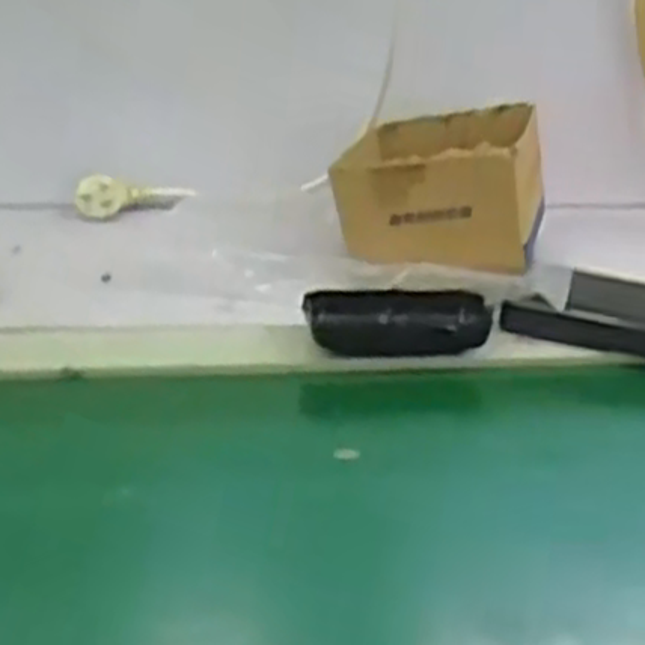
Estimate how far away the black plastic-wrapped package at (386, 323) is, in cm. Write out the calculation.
Opposite edges: (307, 322), (492, 322)
Real span: about 11.1 cm
Apparent span = 492 - 307 = 185 px
Focal length: about 1100 px
Distance from the camera = focal length * real span / apparent span = 1100 * 11.1 / 185 = 66.0 cm
